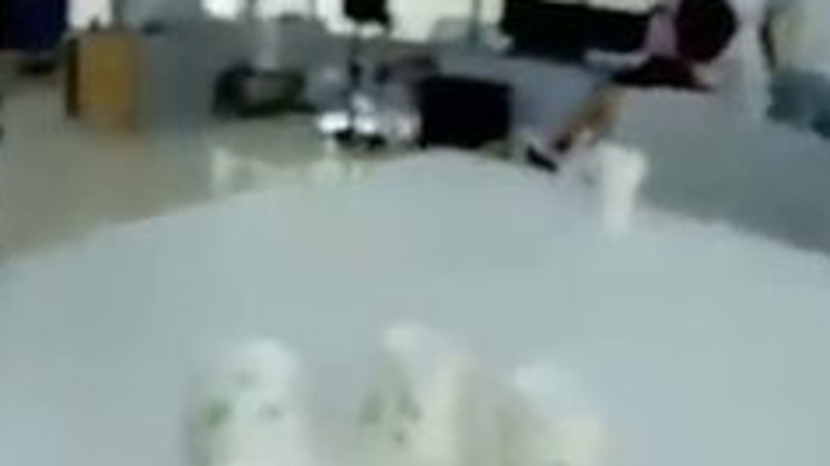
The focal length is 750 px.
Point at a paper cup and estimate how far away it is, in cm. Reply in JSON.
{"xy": [253, 418], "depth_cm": 36.6}
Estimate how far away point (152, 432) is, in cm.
44.4
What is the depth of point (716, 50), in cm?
200.5
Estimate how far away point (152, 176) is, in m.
4.221
